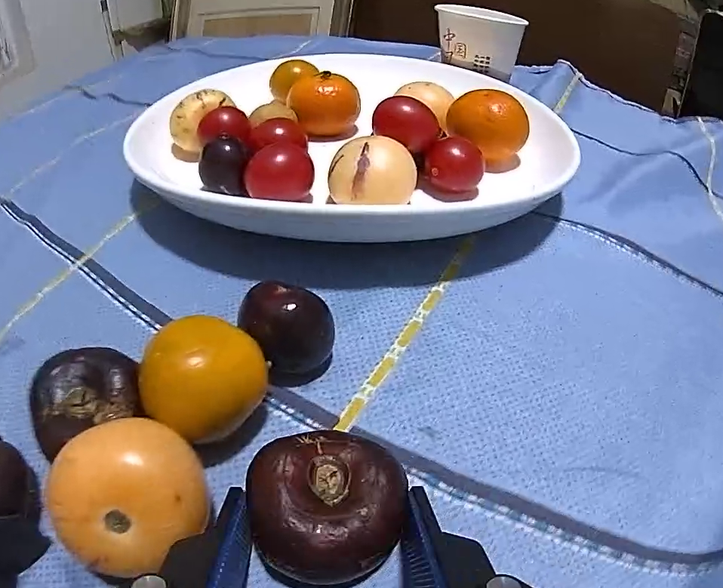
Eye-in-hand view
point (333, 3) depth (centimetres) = 111.3
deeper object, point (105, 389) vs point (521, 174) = point (521, 174)
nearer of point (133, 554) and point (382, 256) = point (133, 554)
